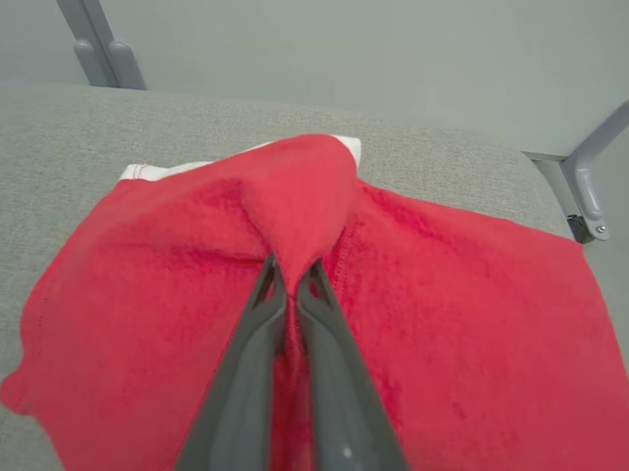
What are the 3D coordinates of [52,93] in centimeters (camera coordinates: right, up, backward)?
(-24.2, 13.2, -27.0)

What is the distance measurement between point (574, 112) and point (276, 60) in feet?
1.87

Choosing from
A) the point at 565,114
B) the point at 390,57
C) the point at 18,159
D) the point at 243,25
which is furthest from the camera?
the point at 565,114

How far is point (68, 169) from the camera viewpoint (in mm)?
223

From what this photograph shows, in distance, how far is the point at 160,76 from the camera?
588 millimetres

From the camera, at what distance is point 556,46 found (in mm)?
541

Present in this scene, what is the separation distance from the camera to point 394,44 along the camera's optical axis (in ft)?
1.78

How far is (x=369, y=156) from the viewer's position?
282 mm

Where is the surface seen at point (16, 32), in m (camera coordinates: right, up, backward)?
(-0.526, 0.364, -0.499)

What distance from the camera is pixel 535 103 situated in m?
0.64

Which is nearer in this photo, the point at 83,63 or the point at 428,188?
the point at 428,188

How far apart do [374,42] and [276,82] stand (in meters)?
0.18

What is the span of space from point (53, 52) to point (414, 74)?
2.162 feet

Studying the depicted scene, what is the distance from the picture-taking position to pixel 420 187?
0.27 meters

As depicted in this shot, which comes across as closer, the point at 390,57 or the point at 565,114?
the point at 390,57

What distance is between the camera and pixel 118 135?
250 mm

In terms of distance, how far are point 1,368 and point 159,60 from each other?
0.58 meters
